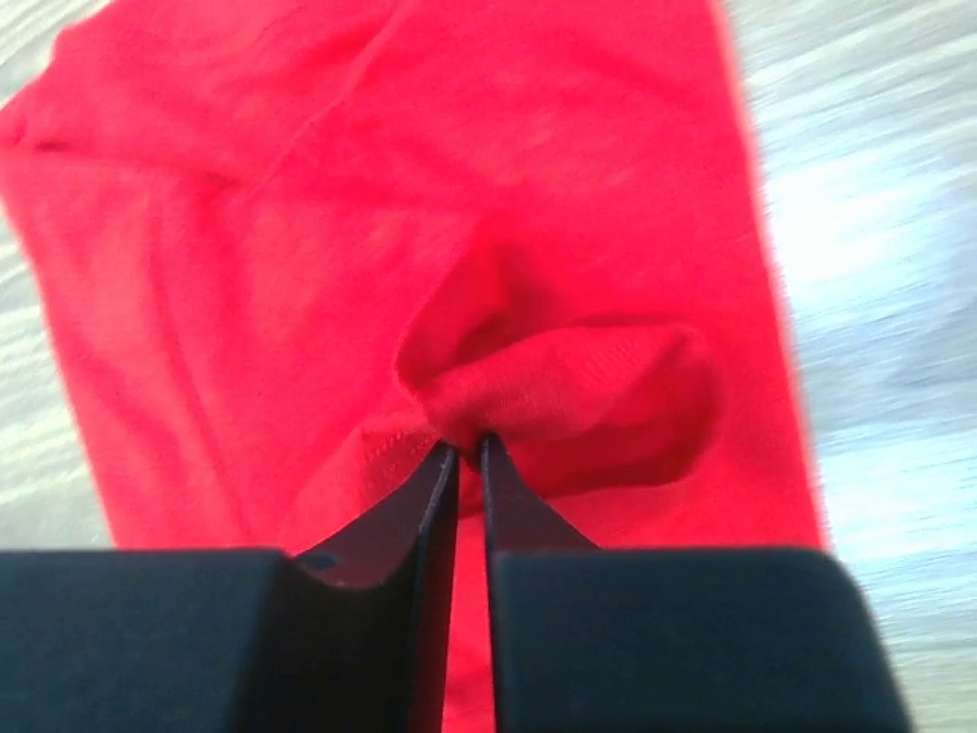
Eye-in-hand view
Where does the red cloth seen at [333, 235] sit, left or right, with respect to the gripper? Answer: Left
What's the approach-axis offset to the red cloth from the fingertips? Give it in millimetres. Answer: 70 mm
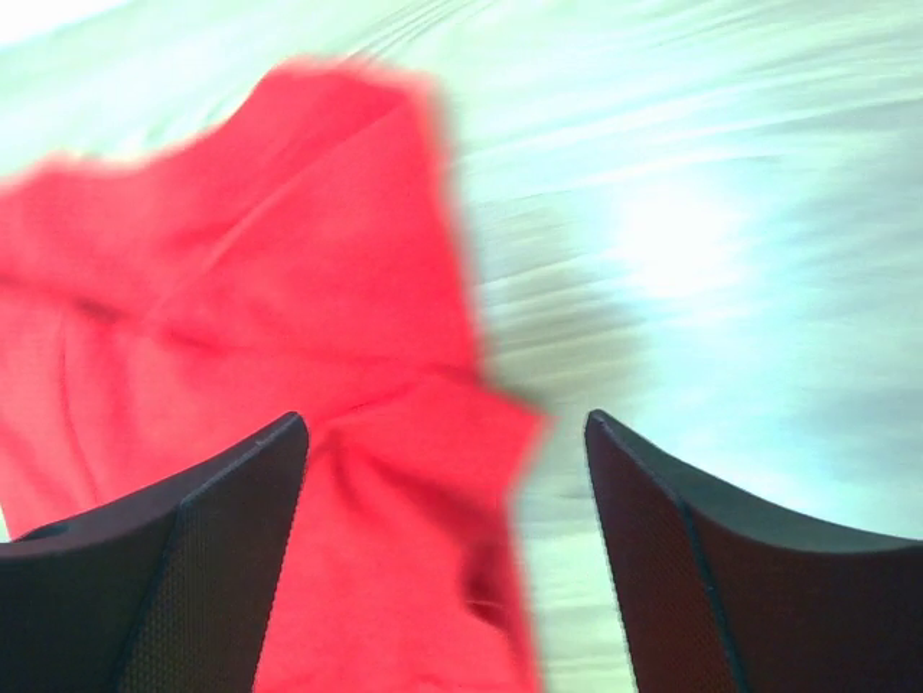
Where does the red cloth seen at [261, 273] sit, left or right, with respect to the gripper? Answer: Left
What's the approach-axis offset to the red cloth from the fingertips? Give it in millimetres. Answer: 98 mm
